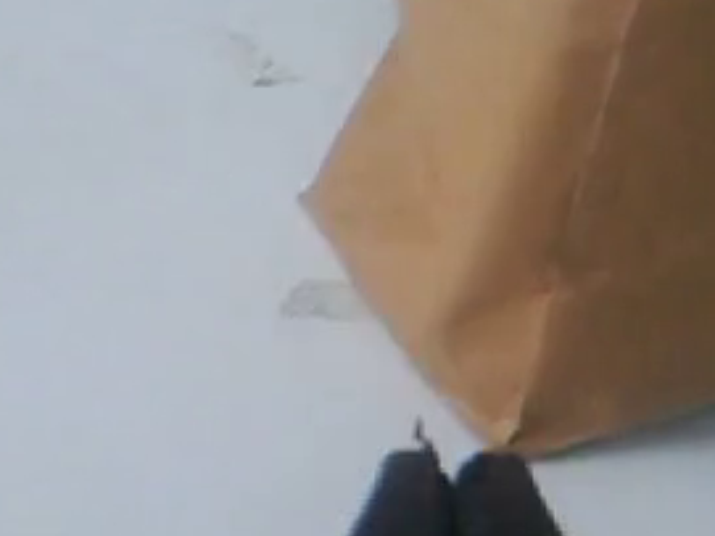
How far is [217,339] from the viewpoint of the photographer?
1.365 feet

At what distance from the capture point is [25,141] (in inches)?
19.15

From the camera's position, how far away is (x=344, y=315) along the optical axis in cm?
43.4

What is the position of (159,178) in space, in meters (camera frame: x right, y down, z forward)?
(-0.072, -0.033, 0.481)

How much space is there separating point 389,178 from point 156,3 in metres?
0.21

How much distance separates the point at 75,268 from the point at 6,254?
2.2cm

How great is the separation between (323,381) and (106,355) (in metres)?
0.07

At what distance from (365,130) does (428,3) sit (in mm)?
101

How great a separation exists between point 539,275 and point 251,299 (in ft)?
0.38

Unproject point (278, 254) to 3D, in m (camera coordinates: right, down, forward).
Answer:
(-0.027, -0.005, 0.454)

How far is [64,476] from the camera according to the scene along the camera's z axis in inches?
14.36

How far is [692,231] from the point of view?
13.82 inches

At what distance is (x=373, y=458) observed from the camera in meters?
0.39

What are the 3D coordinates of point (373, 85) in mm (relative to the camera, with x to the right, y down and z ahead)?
(6, -67, 477)

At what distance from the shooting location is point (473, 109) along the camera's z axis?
0.35 meters

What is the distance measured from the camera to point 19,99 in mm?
508

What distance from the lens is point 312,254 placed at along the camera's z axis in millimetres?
457

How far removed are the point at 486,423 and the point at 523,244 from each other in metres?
0.06
